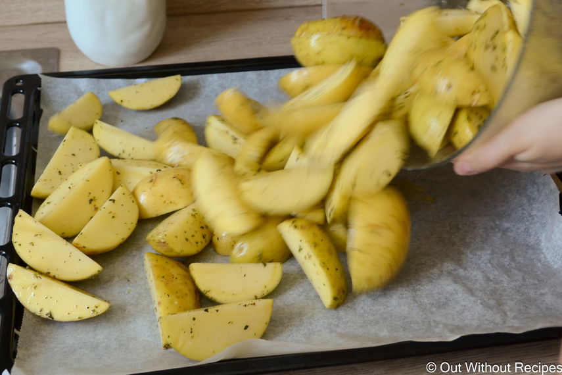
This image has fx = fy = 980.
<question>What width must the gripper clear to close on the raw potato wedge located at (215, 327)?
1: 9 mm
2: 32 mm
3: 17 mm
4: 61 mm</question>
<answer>2</answer>
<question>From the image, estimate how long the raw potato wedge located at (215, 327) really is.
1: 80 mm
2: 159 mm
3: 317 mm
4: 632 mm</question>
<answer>1</answer>
